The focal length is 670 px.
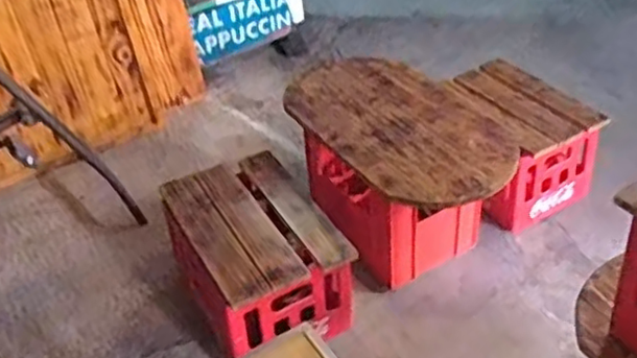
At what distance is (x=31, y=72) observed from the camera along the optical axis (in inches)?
77.79

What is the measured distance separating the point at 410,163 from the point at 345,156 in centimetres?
14.4

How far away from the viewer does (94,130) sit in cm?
215.0

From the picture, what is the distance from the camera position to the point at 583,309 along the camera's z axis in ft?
3.547

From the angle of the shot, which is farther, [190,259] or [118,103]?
[118,103]

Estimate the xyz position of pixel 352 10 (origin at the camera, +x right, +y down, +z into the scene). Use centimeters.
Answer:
(14.2, -67.5, 273.4)

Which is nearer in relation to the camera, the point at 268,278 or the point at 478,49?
the point at 268,278

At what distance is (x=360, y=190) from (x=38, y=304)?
2.732 feet

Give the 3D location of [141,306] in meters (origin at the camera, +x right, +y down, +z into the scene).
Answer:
(-0.419, 0.306, 1.644)

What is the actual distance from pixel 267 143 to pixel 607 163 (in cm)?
111.4

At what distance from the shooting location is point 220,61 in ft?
8.120

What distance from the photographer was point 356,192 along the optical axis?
5.609ft

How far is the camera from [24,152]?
5.596 feet

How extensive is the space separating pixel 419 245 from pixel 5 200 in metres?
1.191

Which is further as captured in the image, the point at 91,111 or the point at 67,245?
the point at 91,111

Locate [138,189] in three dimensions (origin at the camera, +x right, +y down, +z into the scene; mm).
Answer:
(-497, 31, 1937)

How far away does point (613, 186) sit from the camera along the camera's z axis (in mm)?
2147

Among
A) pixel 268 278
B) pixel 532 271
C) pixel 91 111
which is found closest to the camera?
pixel 268 278

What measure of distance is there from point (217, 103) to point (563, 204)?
122.5 centimetres

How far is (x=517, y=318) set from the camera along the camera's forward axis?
1498 mm

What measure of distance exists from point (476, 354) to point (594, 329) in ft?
1.396

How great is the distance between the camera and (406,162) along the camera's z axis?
145.0cm

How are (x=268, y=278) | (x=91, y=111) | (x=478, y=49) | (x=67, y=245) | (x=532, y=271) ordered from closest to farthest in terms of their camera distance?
(x=268, y=278) → (x=532, y=271) → (x=67, y=245) → (x=91, y=111) → (x=478, y=49)
